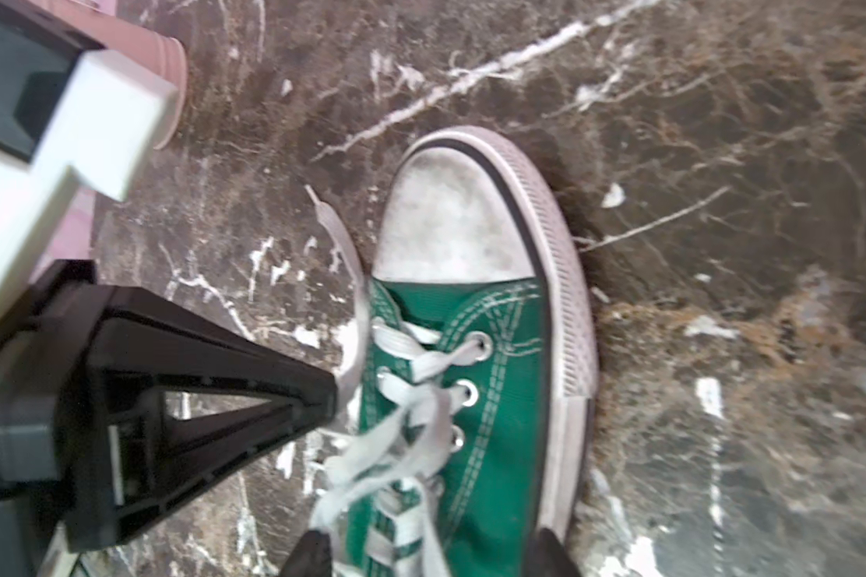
Operator: If you pan a magnifier downward starting at the photo's top edge, which of the sneaker or the scuffed white toe cap near <451, 237> does it pass over first? Format: JSON
Robot: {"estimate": "the scuffed white toe cap"}
Operator: Suppose the picture is drawn on a screen starting at its top row. Which shows up first, the scuffed white toe cap near <451, 237> or the sneaker? Format: JSON
Robot: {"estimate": "the scuffed white toe cap"}
